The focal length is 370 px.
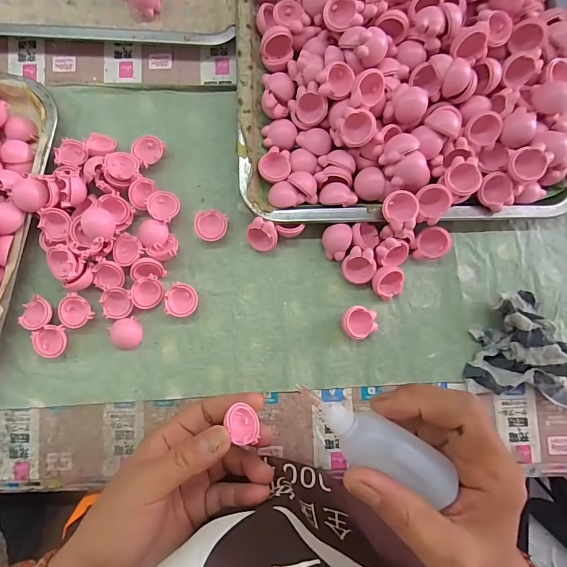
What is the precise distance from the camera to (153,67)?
1.179 ft

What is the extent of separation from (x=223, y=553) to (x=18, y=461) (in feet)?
0.736

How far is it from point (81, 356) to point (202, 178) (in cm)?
20.4

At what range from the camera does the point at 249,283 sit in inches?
13.74

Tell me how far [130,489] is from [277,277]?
20.5 centimetres

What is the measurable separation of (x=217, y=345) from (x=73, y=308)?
137 millimetres

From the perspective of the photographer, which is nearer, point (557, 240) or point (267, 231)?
point (267, 231)

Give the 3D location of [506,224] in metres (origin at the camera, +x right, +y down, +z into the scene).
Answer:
(0.208, -0.056, 0.375)

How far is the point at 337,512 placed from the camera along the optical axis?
11.95 inches

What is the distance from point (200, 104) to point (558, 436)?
1.492ft

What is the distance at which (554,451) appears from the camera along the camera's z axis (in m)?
0.364

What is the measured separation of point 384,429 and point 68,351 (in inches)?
10.95

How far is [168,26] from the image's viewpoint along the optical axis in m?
0.362

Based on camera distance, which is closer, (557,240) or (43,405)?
(43,405)

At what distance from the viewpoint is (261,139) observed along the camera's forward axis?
34.7cm

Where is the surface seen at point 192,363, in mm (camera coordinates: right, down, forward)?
(-86, 74, 339)

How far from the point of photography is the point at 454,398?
21.4 cm

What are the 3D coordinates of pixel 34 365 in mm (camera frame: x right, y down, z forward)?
(-232, 77, 324)

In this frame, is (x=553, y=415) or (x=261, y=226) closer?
(x=261, y=226)

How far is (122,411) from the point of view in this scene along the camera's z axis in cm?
33.0

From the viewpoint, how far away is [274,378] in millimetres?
346
